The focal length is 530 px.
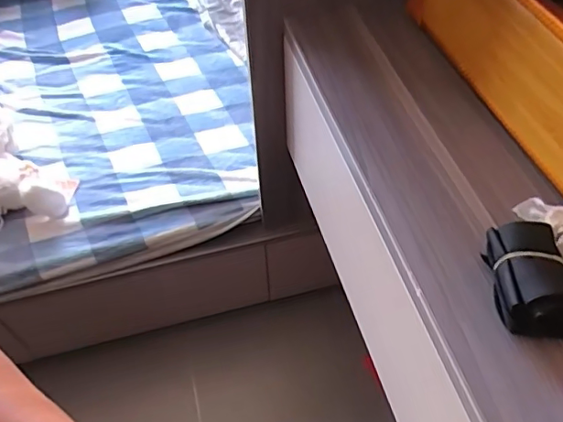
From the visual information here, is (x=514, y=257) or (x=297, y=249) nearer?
(x=514, y=257)

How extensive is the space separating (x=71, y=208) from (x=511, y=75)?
82.3cm

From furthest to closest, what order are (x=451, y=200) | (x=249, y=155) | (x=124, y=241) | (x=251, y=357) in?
(x=251, y=357) → (x=249, y=155) → (x=124, y=241) → (x=451, y=200)

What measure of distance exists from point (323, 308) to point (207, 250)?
1.120 feet

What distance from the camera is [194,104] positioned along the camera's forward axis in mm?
1206

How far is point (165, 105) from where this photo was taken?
1188 millimetres

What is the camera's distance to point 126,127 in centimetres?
116.8

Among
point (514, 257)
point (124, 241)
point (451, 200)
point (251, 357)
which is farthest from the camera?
point (251, 357)

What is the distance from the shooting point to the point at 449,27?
2.037 feet

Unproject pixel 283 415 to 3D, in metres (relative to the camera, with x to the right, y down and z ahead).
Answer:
(0.004, 0.458, 1.185)

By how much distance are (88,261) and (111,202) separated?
5.08 inches

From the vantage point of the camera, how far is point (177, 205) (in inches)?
40.30

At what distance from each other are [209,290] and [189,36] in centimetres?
68.3

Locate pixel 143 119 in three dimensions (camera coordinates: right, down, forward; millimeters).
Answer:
(-308, -204, 1177)

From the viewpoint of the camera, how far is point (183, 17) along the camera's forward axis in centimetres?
145.0

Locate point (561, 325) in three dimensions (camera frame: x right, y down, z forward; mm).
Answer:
(215, 88, 403)

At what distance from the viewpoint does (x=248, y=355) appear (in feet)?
4.021

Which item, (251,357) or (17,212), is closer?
(17,212)

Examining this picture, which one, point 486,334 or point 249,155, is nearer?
point 486,334

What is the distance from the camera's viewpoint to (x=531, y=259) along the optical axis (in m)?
0.426

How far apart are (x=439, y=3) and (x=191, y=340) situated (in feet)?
2.981

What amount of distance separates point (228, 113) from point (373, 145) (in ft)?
2.242

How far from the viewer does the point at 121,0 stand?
143.6 cm
